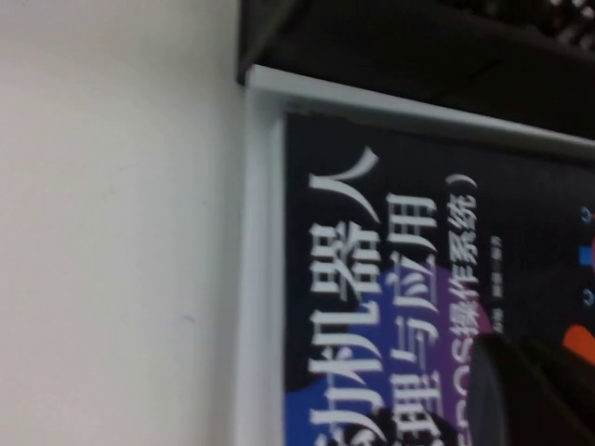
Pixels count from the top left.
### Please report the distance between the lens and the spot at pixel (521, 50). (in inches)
around 9.4 in

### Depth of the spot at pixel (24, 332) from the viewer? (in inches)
around 9.1 in

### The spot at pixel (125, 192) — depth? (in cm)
around 25.7 cm

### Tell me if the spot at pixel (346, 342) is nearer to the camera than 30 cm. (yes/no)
yes

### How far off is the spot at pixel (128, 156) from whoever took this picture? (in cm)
around 26.0 cm

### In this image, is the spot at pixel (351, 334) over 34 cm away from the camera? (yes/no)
no

